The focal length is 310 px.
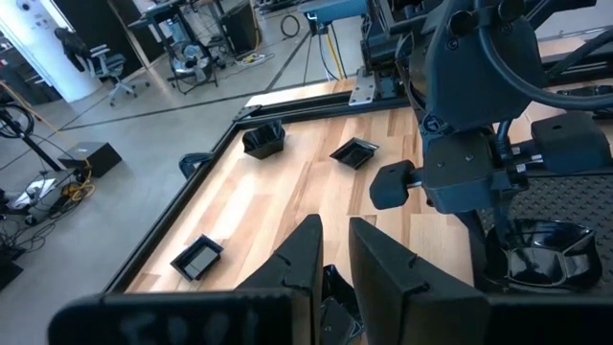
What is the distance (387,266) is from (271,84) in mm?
3444

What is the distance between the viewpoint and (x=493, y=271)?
314 millimetres

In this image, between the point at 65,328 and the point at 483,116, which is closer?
the point at 65,328

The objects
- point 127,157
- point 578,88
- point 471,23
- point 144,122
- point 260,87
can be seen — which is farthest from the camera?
point 144,122

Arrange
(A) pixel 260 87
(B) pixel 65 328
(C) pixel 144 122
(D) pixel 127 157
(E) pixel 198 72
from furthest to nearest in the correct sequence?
1. (E) pixel 198 72
2. (C) pixel 144 122
3. (A) pixel 260 87
4. (D) pixel 127 157
5. (B) pixel 65 328

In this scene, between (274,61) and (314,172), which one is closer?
(314,172)

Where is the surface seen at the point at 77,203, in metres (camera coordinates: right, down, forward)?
(-2.004, 0.245, 2.648)

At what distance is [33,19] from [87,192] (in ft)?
9.464

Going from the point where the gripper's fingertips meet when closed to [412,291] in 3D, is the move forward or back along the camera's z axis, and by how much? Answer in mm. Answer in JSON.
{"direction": "back", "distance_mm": 50}

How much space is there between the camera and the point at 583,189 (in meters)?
0.358

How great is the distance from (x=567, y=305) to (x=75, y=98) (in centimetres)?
593.3

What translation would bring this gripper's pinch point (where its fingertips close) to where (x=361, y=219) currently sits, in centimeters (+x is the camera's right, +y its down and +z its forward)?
(0.7, -0.4, -0.7)

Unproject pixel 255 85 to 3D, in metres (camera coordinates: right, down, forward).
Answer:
(-0.604, -0.999, 3.464)

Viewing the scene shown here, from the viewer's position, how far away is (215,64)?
167.17 inches

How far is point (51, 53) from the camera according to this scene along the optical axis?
418.5 centimetres

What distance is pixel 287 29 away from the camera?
4.709 m

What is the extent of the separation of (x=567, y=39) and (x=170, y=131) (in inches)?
127.57

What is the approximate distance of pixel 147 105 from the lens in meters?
4.010

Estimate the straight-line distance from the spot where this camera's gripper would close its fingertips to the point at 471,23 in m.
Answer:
0.147

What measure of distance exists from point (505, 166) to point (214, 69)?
4578mm

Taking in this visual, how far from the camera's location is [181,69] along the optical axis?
13.213 feet

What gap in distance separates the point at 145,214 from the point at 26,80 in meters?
4.075

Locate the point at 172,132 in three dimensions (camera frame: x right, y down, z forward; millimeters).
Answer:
(-1398, -435, 3166)

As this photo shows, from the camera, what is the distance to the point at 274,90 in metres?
3.197

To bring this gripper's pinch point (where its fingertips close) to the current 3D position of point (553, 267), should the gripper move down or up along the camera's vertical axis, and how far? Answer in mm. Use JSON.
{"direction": "down", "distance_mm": 71}

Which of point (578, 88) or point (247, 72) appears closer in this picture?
point (578, 88)

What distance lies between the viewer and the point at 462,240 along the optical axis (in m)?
0.357
